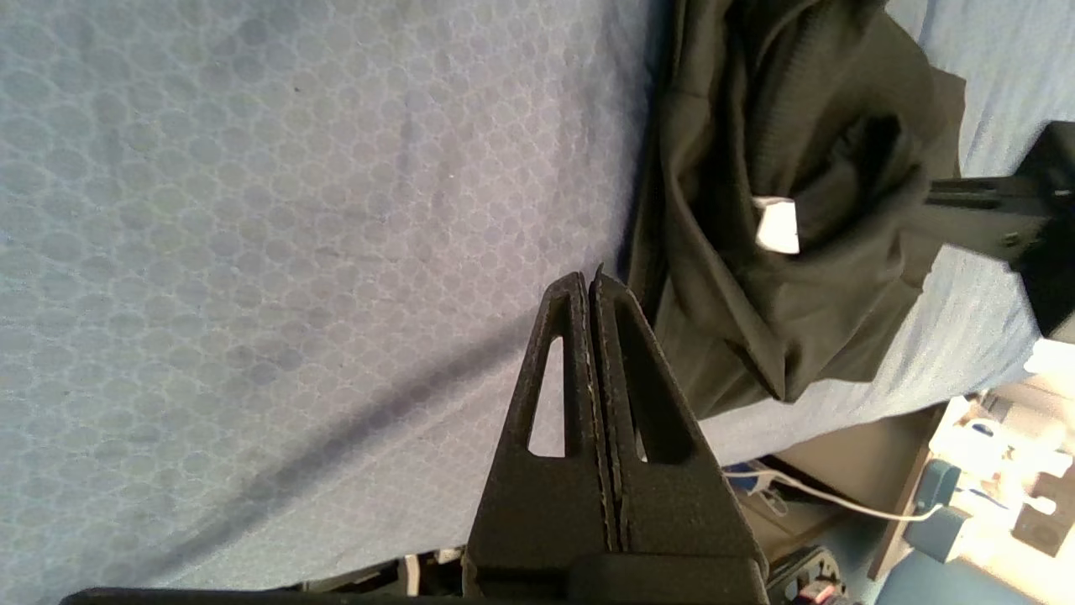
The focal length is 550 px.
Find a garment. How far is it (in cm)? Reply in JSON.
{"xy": [808, 114], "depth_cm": 22.2}
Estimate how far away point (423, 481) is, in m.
0.220
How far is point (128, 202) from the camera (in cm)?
12.9
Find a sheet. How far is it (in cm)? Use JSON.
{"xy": [312, 177], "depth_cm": 15.8}
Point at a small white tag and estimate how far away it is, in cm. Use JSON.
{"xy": [778, 228], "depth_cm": 23.5}
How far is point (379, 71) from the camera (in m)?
0.156
